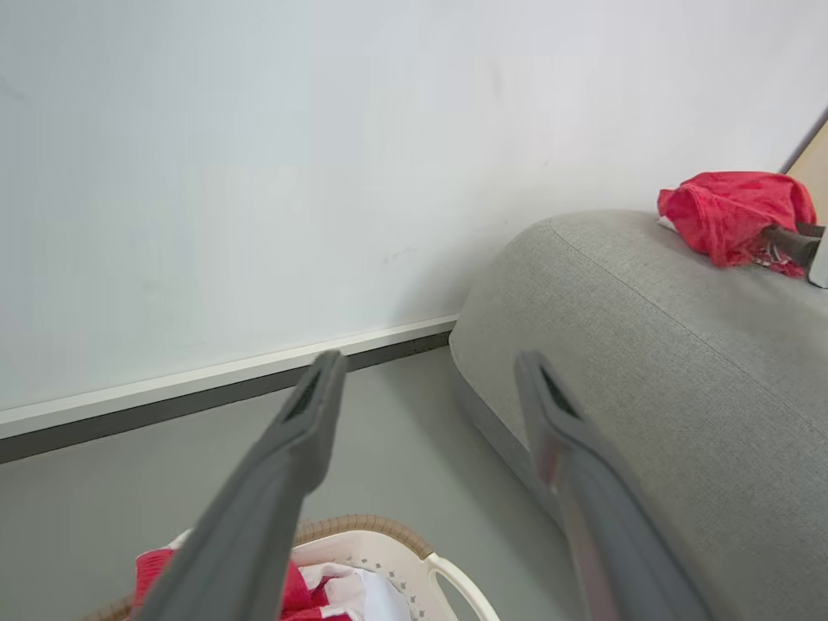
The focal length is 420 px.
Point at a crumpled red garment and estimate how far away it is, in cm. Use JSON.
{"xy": [729, 212], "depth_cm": 42.5}
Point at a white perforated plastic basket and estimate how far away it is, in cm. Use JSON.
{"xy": [406, 552], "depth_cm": 33.5}
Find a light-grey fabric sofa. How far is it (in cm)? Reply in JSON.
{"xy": [686, 415], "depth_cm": 36.9}
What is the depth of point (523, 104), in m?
0.52
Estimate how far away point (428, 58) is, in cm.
40.8
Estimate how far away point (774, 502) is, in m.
0.33
